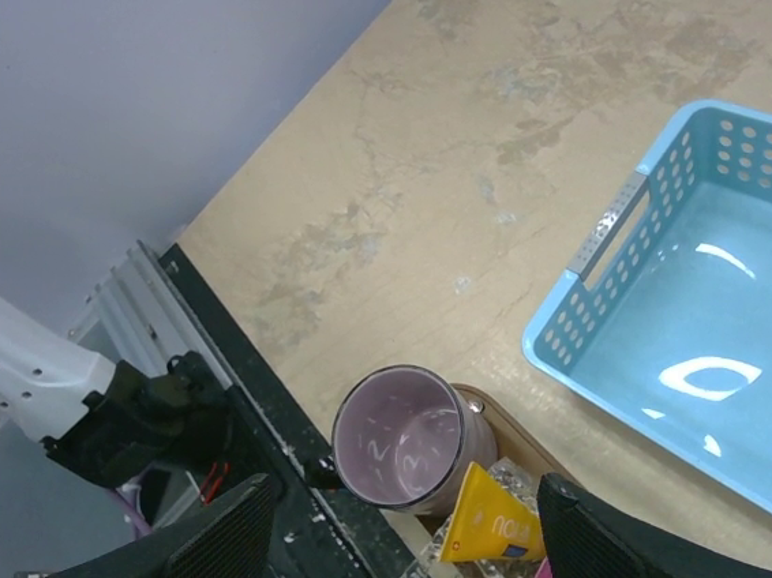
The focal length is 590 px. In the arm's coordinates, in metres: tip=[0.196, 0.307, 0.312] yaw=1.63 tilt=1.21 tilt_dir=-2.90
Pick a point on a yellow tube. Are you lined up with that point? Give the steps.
Yellow tube: pixel (495, 528)
Spot straight below the gripper: (599, 556)
Offset right in the picture ≈ -0.027 m
Offset up in the picture ≈ 0.006 m
Picture right, in the arm's axes = (cos(yaw), sin(yaw)) = (cos(1.63), sin(1.63)) = (-0.059, 0.998)
Picture up, in the arm's axes = (-sin(yaw), cos(yaw)) = (-0.998, -0.059)
Move = offset right * picture right + offset up * picture up = -0.027 * (-0.059, 0.998) + 0.006 * (-0.998, -0.059) = (-0.004, -0.027) m
Target = tip + move = (0.196, 0.307) + (-0.004, -0.027) = (0.192, 0.280) m
Distance to move = sqrt((-0.004)^2 + (-0.027)^2) = 0.027 m
Lined up (within 0.02 m)? 0.027 >= 0.02, so no
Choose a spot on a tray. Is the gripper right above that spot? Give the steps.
Tray: pixel (768, 330)
Spot straight below the gripper: (599, 556)
Offset right in the picture ≈ 0.130 m
Offset up in the picture ≈ 0.138 m
Picture right, in the arm's axes = (cos(yaw), sin(yaw)) = (cos(1.63), sin(1.63)) = (-0.059, 0.998)
Picture up, in the arm's axes = (-sin(yaw), cos(yaw)) = (-0.998, -0.059)
Move = offset right * picture right + offset up * picture up = 0.130 * (-0.059, 0.998) + 0.138 * (-0.998, -0.059) = (-0.145, 0.122) m
Target = tip + move = (0.196, 0.307) + (-0.145, 0.122) = (0.051, 0.429) m
Distance to move = sqrt((-0.145)^2 + 0.122^2) = 0.189 m
Lined up (within 0.02 m)? 0.189 >= 0.02, so no
